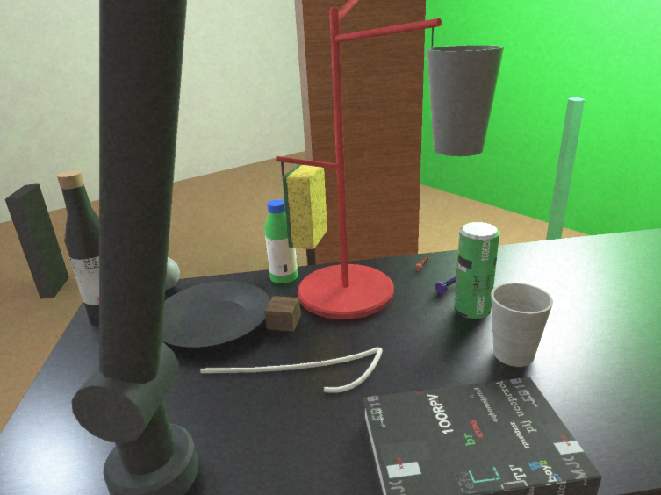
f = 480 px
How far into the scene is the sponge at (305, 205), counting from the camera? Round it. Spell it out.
sixty-nine centimetres
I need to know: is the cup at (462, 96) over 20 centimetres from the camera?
yep
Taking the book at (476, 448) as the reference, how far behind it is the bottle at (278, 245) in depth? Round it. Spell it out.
thirty-three centimetres
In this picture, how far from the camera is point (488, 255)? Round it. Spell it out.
sixty-five centimetres
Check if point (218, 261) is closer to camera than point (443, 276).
nope
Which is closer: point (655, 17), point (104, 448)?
point (104, 448)
